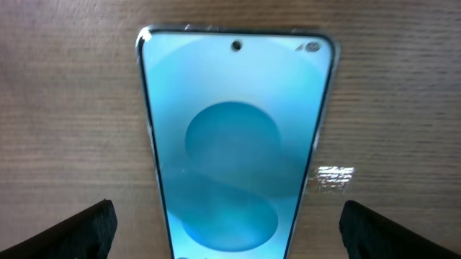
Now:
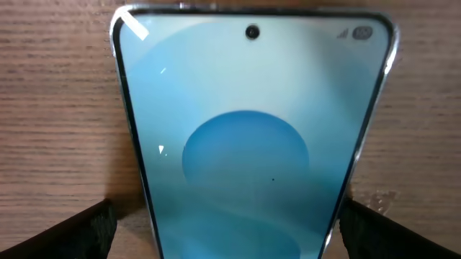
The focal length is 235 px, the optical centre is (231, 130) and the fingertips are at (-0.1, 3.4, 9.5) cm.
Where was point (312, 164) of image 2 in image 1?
[284, 143]
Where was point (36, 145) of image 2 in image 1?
[71, 129]
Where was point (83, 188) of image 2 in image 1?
[105, 164]
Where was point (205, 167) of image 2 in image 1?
[202, 145]
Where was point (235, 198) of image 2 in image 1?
[225, 170]
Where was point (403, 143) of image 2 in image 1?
[355, 129]
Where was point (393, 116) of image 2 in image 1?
[345, 108]
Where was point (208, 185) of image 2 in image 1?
[204, 159]
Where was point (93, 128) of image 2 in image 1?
[116, 115]
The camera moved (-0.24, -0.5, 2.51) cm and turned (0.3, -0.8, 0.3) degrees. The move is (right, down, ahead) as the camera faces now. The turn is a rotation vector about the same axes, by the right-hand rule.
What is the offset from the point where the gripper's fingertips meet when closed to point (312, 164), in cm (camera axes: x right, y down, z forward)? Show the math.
Same point in image 1: (284, 143)
Lens distortion: small
Without the rotation = (284, 143) rotated by (-0.3, 0.8, -0.3) degrees = (288, 144)
Shift in x = 288 − 312 = -24 px
Pixels from centre = 288 − 231 = 57 px
Depth = (focal length × move right − pixels from centre × move ahead) / shift = (235 × (-0.24) − 57 × 2.51) / (-24) = (-56.4 − 143.07) / (-24) = -199.47 / (-24) = 8.3 cm
Right of the camera = (x − centre x) × depth / focal length = (312 − 231) × 8.3 / 235 = 2.9 cm
Down from the camera = (y − centre y) × depth / focal length = (164 − 130) × 8.3 / 235 = 1.2 cm
Offset = (right, down, depth) − fingertips = (2.9, 1.2, 8.3) − (-0.1, 3.4, 9.5) = (3.0, -2.2, -1.2) cm
Would closing now pinch that exact spot? no
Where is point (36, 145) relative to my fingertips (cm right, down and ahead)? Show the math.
Same point in image 1: (71, 129)
Lens distortion: small
Without the rotation = (71, 129) rotated by (-0.3, 0.8, -0.3) degrees = (76, 131)
Shift in x = 76 − 36 = 40 px
Pixels from centre = 76 − 231 = -155 px
Depth = (focal length × move right − pixels from centre × move ahead) / shift = (235 × (-0.24) − (-155) × 2.51) / 40 = (-56.4 − (-389.05)) / 40 = 332.65 / 40 = 8.3 cm
Right of the camera = (x − centre x) × depth / focal length = (36 − 231) × 8.3 / 235 = -6.9 cm
Down from the camera = (y − centre y) × depth / focal length = (145 − 130) × 8.3 / 235 = 0.5 cm
Offset = (right, down, depth) − fingertips = (-6.9, 0.5, 8.3) − (-0.1, 3.4, 9.5) = (-6.8, -2.9, -1.2) cm
Would closing now pinch that exact spot? no
